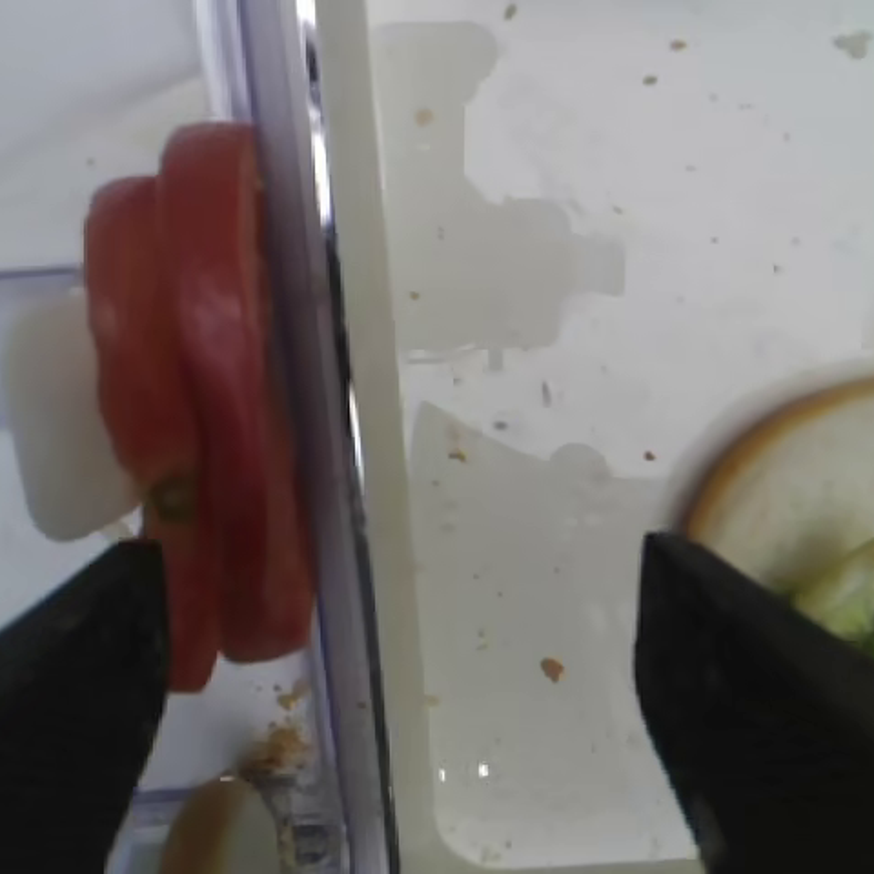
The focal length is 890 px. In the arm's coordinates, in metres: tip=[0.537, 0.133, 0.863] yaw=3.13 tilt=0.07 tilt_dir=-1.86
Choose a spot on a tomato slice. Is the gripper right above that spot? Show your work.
Tomato slice: pixel (146, 396)
Where the gripper would land: (391, 412)
Error right in the picture ≈ -0.038 m
Error up in the picture ≈ 0.023 m
Picture right, in the arm's axes = (cos(yaw), sin(yaw)) = (cos(3.13), sin(3.13)) = (-1.000, 0.012)
Picture up, in the arm's axes = (-sin(yaw), cos(yaw)) = (-0.012, -1.000)
Move = error right × picture right + error up × picture up = -0.038 × (-1.000, 0.012) + 0.023 × (-0.012, -1.000) = (0.038, -0.023) m
Goal = tip + move = (0.537, 0.133) + (0.038, -0.023) = (0.575, 0.110) m
Distance to move = √(0.038² + (-0.023)²) = 0.044 m
Lined up (within 0.02 m)? 0.044 ≥ 0.02, so no
